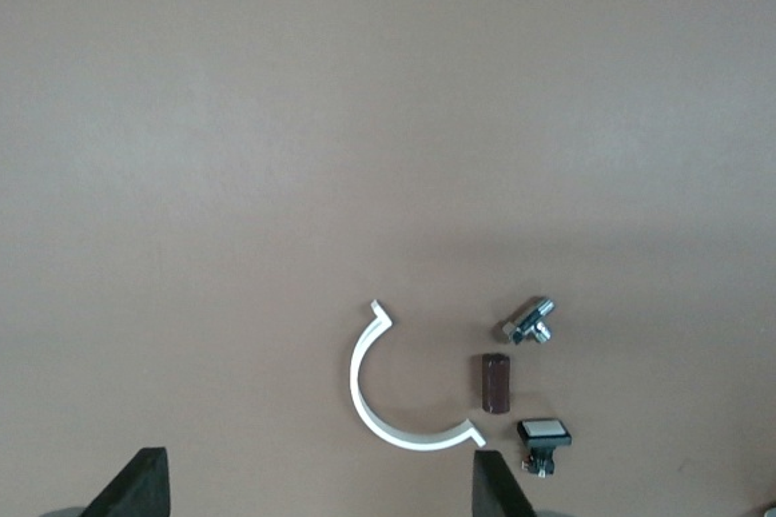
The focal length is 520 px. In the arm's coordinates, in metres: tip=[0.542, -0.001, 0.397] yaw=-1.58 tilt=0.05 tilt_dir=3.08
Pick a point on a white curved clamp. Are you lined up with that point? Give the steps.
White curved clamp: pixel (373, 420)
Going straight down, the gripper lands at: (344, 290)
Error right in the picture ≈ 0.029 m
Error up in the picture ≈ -0.143 m
Picture right, in the arm's axes = (cos(yaw), sin(yaw)) = (cos(-1.58), sin(-1.58)) = (-0.009, -1.000)
Picture up, in the arm's axes = (-sin(yaw), cos(yaw)) = (1.000, -0.009)
Move = error right × picture right + error up × picture up = 0.029 × (-0.009, -1.000) + (-0.143) × (1.000, -0.009) = (-0.143, -0.028) m
Goal = tip + move = (0.542, -0.001) + (-0.143, -0.028) = (0.399, -0.029) m
Length of the move = √((-0.143)² + (-0.028)²) = 0.146 m
Lined up (within 0.02 m)? 0.146 ≥ 0.02, so no
